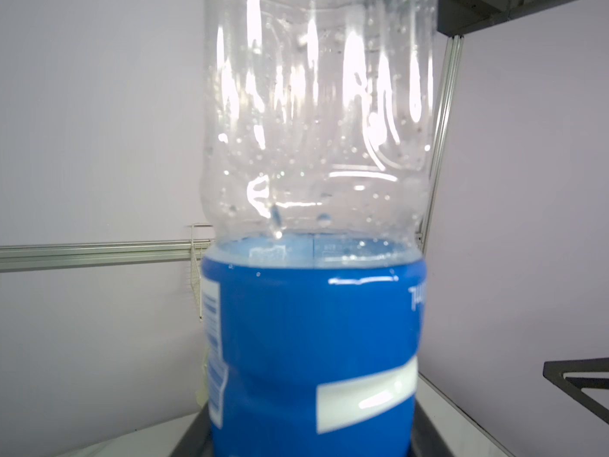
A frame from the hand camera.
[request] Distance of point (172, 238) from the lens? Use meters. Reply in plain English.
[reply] Point (172, 238) has a depth from the camera of 0.616 m.
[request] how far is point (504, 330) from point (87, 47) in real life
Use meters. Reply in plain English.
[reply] The Euclidean distance from point (87, 47) to point (504, 330) measures 1.044 m.
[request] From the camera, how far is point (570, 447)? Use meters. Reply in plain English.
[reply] Point (570, 447) appears at a camera distance of 0.621 m.
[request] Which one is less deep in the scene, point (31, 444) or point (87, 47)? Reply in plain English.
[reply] Between point (87, 47) and point (31, 444), the nearer to the camera turns out to be point (87, 47).
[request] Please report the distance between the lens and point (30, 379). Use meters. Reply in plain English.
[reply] Point (30, 379) has a depth from the camera of 0.569 m.
